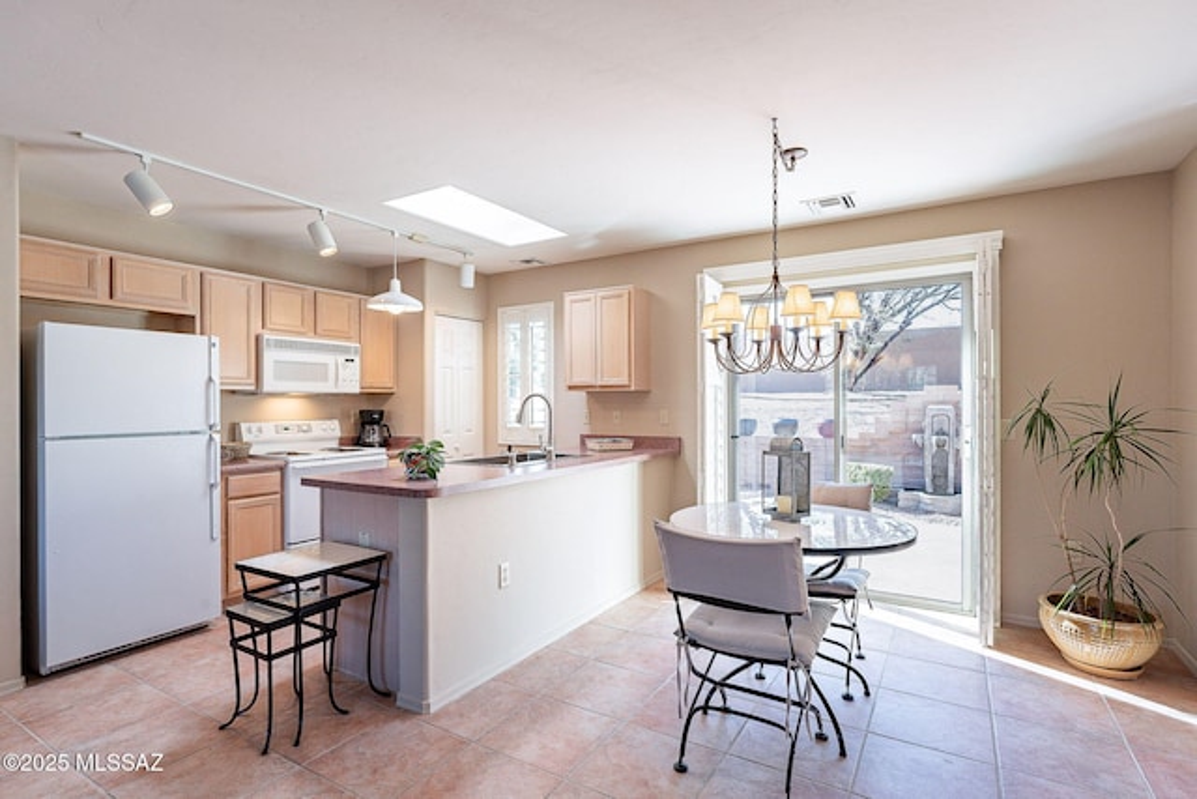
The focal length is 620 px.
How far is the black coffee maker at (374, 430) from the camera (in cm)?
528.1
